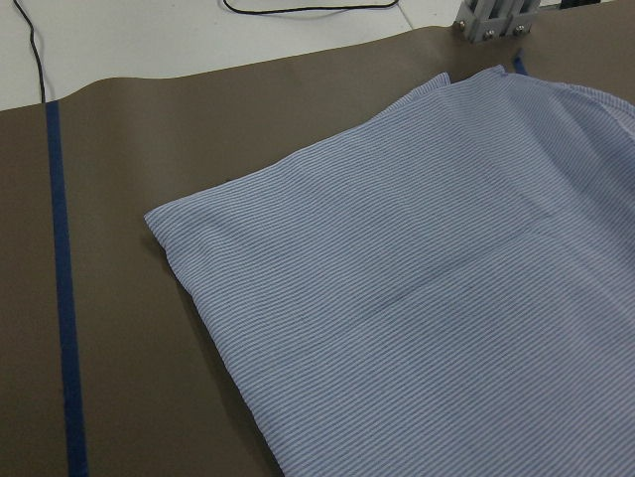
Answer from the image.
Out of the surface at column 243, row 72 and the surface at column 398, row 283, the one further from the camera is the surface at column 243, row 72.
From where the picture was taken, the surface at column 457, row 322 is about 296 mm away.
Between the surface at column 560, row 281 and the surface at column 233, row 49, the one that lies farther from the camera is the surface at column 233, row 49.
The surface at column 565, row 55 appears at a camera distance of 432 mm.
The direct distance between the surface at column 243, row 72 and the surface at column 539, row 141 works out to 254 mm.
